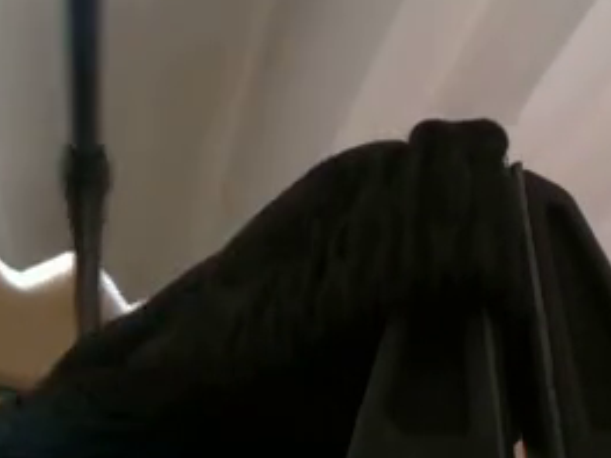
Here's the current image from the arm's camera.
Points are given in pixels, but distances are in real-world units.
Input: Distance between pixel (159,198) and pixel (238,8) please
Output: Best guess: 41.3 centimetres.
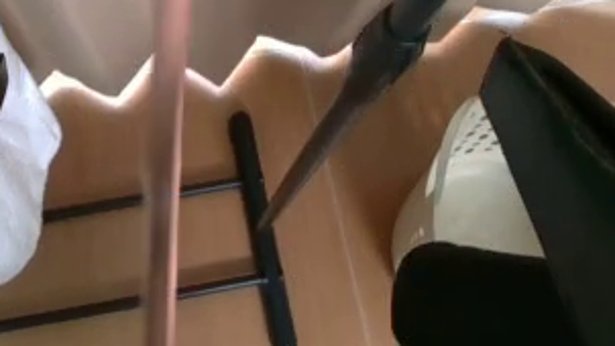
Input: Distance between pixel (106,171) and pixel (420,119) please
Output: Best guess: 56.0 centimetres.
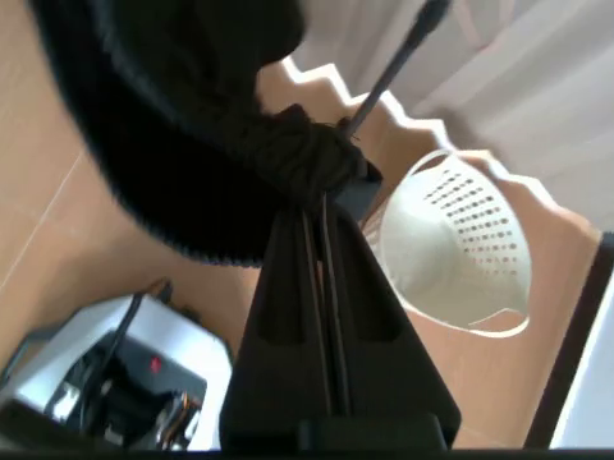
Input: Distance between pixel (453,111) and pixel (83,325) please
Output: Best guess: 114.8 centimetres.
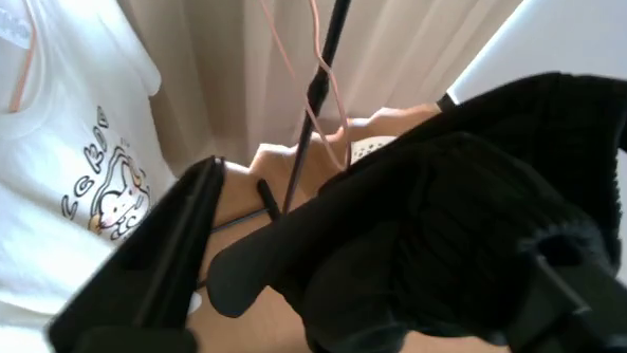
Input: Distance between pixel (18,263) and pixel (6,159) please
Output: Best guess: 9.3 centimetres.
